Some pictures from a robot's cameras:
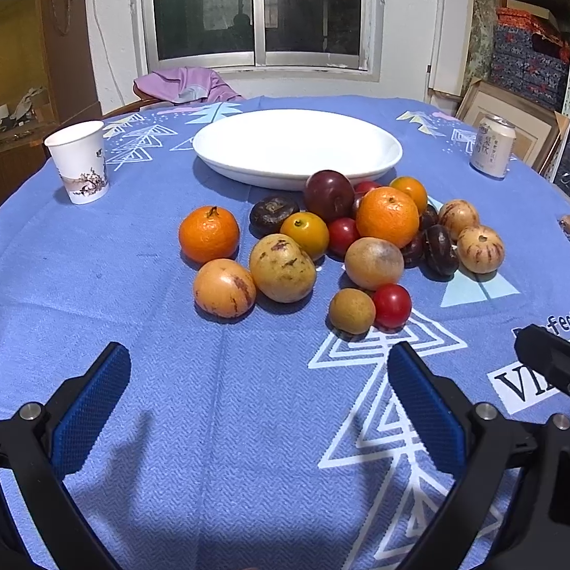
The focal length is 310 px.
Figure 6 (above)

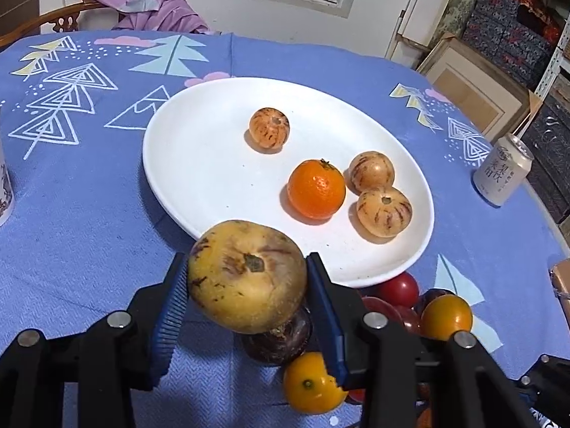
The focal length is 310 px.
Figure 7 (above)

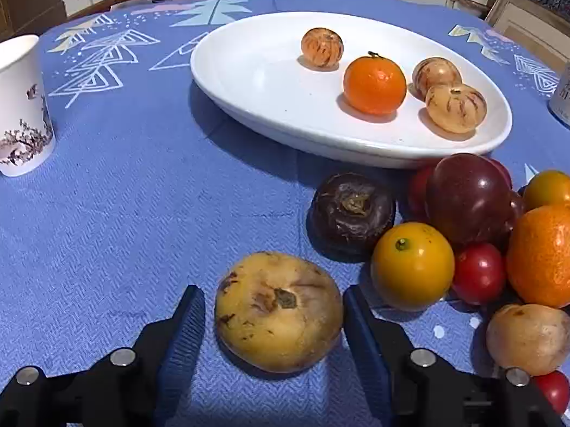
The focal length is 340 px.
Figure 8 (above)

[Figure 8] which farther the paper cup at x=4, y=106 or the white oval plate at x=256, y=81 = white oval plate
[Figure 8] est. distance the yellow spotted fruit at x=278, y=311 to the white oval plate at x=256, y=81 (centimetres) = 20.1
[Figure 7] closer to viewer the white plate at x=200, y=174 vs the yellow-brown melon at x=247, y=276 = yellow-brown melon
